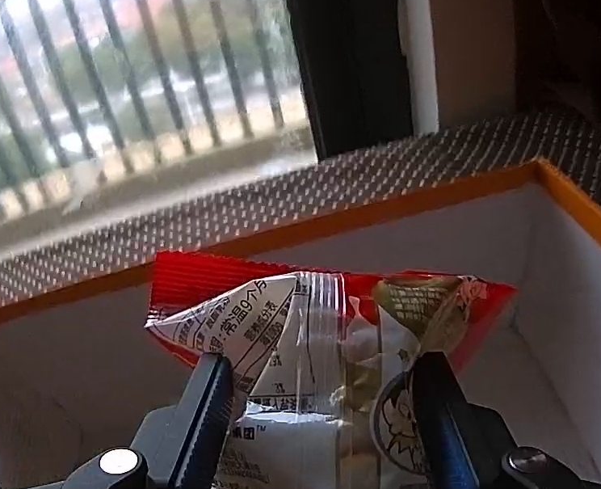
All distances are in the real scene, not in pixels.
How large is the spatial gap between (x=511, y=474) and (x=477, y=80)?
50.9cm

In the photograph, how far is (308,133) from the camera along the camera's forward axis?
0.696 meters

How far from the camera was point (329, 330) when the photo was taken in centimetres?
10.1

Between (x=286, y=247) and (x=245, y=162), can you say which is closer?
(x=286, y=247)

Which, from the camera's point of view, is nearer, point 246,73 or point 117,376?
point 117,376

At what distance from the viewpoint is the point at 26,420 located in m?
0.215

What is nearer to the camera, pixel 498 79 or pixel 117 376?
pixel 117 376

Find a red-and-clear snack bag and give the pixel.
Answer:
[317,462]

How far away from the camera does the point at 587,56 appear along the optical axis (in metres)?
0.379

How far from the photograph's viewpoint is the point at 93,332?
0.225 metres

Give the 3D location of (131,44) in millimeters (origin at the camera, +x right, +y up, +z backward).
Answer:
(-220, 255, -579)

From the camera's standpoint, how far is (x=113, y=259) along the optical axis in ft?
1.391

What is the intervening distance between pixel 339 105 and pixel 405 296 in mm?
546

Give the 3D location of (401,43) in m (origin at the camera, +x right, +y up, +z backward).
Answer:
(0.116, 0.237, -0.544)

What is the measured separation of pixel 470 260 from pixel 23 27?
0.600 m

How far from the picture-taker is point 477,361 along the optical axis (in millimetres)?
260

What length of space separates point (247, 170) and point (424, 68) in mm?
310

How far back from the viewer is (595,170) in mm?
391
